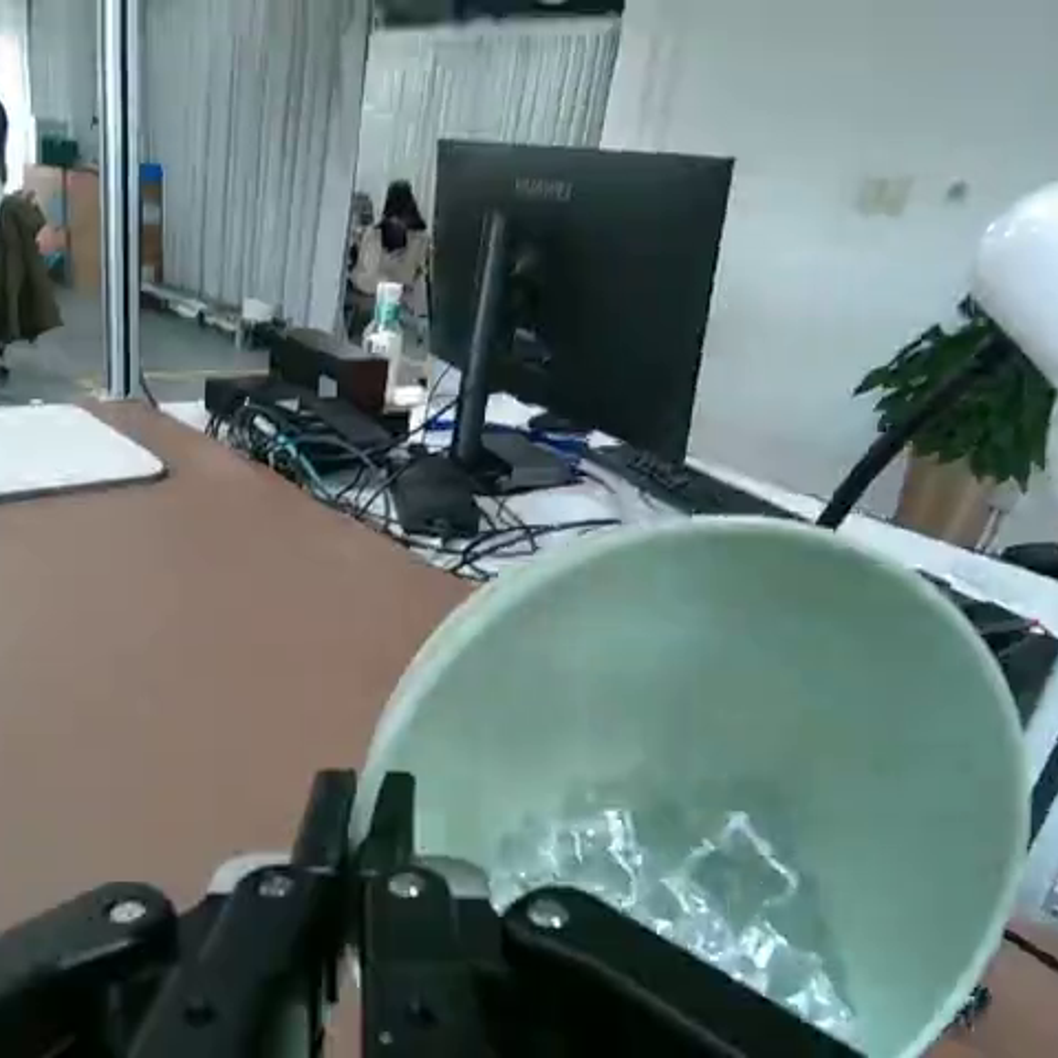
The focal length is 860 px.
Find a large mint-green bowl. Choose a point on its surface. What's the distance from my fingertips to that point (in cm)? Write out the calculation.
Where the fingertips would meet: at (368, 818), depth ≈ 15.6 cm
Large mint-green bowl: at (706, 660), depth ≈ 17.9 cm
Ahead = object depth - fingertip depth = 17.9 - 15.6 = 2.3 cm
Right of the fingertips ≈ 7.0 cm
Down from the fingertips ≈ -2.6 cm
Distance = sqrt(ahead^2 + right^2 + down^2) = sqrt(2.3^2 + 7.0^2 + (-2.6)^2) = 7.8 cm
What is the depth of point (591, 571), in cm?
16.2
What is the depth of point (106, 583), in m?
0.715
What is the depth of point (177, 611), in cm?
68.4
